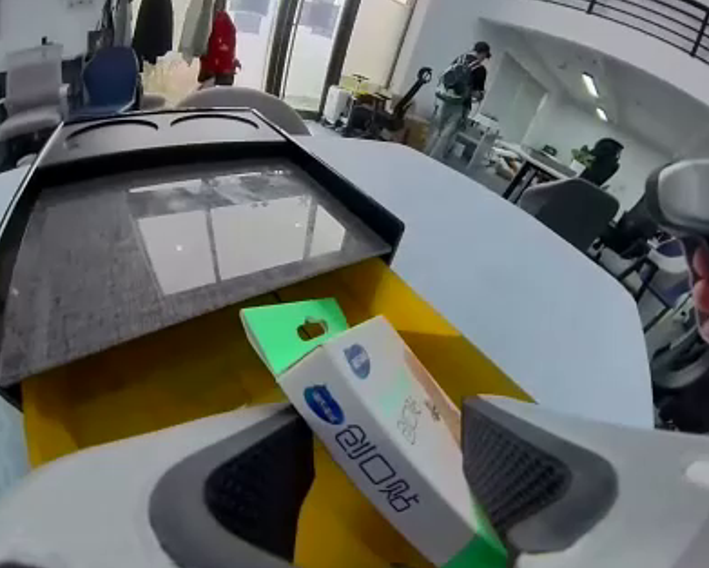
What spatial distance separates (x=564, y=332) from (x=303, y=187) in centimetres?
30.4

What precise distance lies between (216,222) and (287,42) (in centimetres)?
385.9

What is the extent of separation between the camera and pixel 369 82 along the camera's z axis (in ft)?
10.43

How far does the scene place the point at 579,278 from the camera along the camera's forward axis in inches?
13.99

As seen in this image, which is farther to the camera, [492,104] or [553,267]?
[492,104]

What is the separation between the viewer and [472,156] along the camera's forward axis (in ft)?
13.58

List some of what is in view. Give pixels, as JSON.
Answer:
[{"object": "open box", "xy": [109, 389]}]

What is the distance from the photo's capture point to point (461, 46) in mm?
3353

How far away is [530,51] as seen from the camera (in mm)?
3795

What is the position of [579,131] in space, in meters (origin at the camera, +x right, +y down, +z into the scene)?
(4.346, -2.981, 3.858)

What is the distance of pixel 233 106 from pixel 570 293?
0.65m

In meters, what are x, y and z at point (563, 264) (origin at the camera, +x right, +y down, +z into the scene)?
(0.343, -0.029, 0.378)

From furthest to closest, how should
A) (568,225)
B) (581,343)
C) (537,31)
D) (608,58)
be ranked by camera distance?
(537,31)
(608,58)
(568,225)
(581,343)

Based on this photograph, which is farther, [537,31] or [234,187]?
[537,31]

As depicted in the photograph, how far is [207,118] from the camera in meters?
0.24

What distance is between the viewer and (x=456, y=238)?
35.0cm

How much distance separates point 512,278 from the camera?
0.31 metres

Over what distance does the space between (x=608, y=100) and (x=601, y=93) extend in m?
0.21
